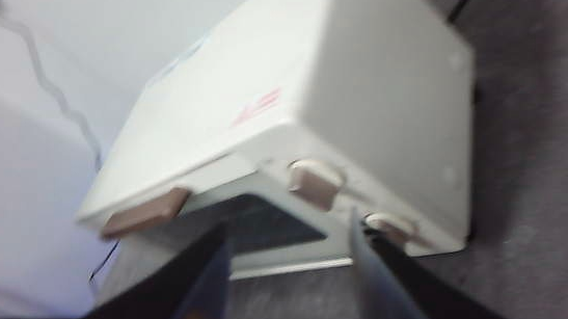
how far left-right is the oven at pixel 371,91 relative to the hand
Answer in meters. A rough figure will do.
right 0.05

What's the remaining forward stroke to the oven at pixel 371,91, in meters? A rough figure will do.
0.20

